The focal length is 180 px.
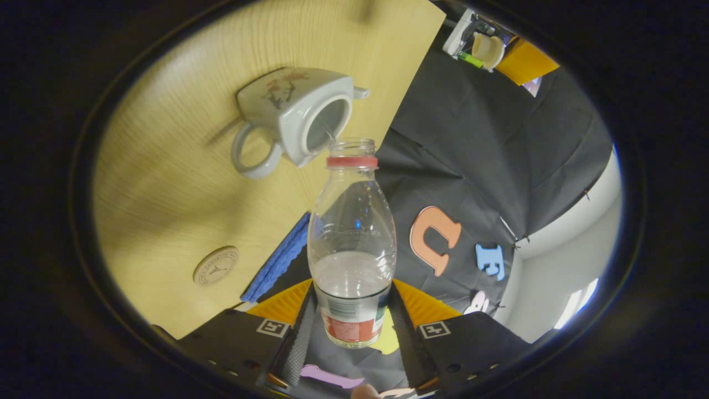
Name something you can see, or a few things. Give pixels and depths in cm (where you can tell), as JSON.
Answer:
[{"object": "open teapot", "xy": [293, 119], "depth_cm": 7.2}, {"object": "water bottle", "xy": [352, 244]}]

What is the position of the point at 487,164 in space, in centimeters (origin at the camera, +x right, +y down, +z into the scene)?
(73.2, -25.0, 77.1)

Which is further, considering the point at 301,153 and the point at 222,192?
the point at 222,192

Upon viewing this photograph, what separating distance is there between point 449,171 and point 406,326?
112.4 cm

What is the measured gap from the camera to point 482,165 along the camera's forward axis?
2.641 feet

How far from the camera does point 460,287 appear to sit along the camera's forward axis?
758mm

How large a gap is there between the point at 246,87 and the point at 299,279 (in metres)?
0.657

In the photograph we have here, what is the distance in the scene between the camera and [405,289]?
0.362 ft

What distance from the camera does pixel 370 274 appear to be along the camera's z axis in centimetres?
9.6

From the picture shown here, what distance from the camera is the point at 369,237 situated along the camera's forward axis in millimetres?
94

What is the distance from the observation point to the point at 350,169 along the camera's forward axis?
0.096 meters

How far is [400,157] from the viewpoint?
3.123 feet

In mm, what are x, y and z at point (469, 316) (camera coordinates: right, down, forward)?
(61, 69, 62)

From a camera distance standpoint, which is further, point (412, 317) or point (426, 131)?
point (426, 131)

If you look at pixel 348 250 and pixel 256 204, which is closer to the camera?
pixel 348 250

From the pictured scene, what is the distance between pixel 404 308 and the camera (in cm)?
8.8

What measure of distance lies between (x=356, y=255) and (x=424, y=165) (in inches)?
40.09

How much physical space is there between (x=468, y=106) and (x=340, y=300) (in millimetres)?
1075
